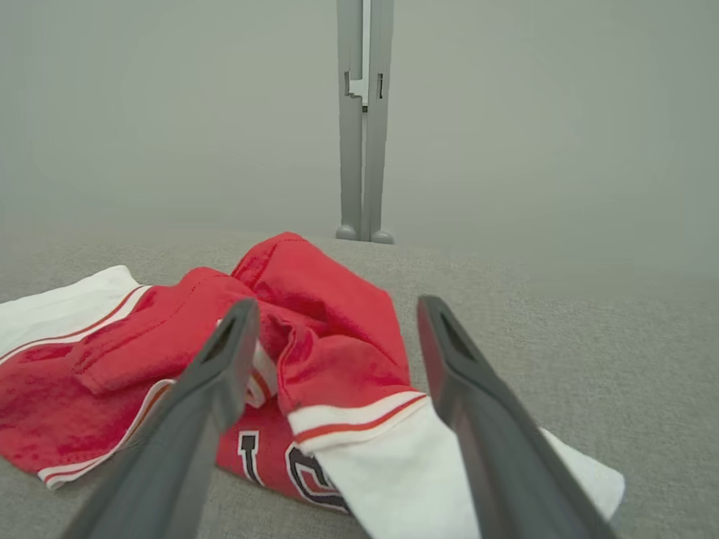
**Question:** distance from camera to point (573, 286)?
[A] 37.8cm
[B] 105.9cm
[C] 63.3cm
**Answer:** [A] 37.8cm

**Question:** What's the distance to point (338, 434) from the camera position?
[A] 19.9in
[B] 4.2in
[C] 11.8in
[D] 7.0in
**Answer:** [D] 7.0in

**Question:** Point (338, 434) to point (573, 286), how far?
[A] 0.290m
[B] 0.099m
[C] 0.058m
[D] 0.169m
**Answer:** [A] 0.290m

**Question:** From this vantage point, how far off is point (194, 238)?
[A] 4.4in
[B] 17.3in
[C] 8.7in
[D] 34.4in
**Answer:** [B] 17.3in

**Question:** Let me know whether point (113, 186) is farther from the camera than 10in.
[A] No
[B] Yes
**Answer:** [B] Yes

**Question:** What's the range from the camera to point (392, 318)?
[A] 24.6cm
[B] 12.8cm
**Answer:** [A] 24.6cm

